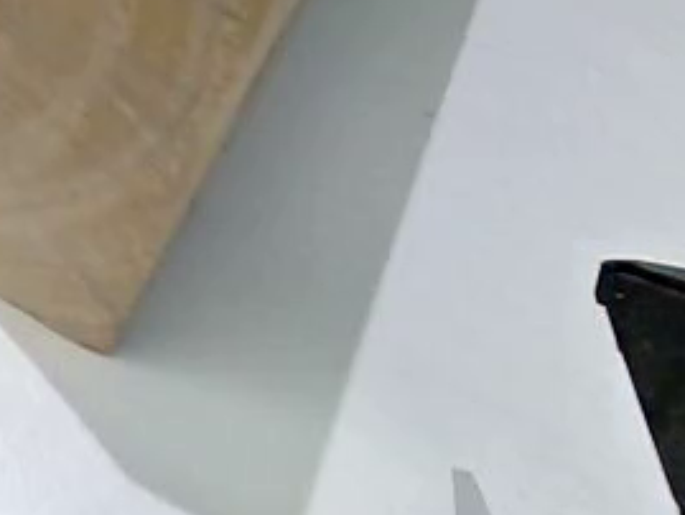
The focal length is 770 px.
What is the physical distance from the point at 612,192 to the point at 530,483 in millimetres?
74

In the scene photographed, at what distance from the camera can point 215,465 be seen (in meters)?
0.116

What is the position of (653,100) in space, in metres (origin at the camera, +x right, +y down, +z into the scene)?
(0.076, -0.038, 0.197)

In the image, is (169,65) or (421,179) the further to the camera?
(421,179)

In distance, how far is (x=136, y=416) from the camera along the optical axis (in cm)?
11.6

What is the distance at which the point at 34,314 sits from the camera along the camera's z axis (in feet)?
0.394

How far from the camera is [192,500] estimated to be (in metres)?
0.112

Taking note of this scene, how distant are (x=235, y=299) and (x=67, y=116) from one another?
2.22 inches

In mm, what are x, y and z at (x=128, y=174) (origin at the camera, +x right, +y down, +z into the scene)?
(-24, -9, 85)

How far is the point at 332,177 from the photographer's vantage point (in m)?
0.155

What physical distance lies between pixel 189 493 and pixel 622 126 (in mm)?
134

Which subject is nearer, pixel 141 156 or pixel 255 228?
pixel 141 156

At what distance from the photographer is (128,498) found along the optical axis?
0.109 metres

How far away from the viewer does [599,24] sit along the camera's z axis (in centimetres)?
20.8

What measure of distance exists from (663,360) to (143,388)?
0.244 ft

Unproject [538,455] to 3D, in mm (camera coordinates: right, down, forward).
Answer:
(33, 34, 133)

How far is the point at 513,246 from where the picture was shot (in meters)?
0.158

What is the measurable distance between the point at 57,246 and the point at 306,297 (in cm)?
4.9

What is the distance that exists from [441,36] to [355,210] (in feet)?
0.201

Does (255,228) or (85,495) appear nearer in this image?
(85,495)

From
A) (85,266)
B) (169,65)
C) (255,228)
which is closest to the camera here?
(169,65)

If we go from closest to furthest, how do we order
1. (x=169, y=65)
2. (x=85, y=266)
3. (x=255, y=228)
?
(x=169, y=65) → (x=85, y=266) → (x=255, y=228)

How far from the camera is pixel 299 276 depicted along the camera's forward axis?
139mm
